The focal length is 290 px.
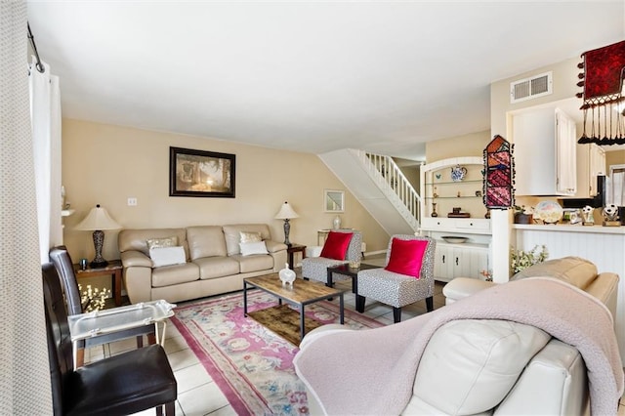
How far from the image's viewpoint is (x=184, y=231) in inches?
176

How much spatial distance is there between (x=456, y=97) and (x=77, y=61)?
359 cm

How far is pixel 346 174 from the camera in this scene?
6.57 m

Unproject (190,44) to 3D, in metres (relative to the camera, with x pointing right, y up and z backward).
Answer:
(-0.89, 1.20, -2.09)

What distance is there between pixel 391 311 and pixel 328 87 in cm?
265

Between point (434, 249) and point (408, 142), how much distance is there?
2681 mm

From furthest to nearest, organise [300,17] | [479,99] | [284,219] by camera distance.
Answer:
[284,219], [479,99], [300,17]

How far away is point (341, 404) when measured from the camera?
1.08 m

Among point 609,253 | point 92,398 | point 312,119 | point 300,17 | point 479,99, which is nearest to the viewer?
point 92,398

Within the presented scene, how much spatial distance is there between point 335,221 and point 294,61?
179 inches

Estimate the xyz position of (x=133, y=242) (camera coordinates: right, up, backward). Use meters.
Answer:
(-2.47, -0.48, -3.95)

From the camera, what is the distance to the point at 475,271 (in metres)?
4.26

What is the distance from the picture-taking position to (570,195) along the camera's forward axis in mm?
2998

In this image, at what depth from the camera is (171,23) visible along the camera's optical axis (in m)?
1.86

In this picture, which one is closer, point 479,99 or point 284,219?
point 479,99

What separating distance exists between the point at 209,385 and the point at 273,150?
4.45m

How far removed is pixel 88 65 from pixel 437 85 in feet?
10.3

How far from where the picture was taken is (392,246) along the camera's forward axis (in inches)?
138

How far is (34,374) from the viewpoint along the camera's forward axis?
24.8 inches

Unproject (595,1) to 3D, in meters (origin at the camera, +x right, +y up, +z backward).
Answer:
(1.67, 1.22, -1.69)

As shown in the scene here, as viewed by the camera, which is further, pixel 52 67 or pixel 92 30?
pixel 52 67

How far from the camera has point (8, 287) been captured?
1.85 ft
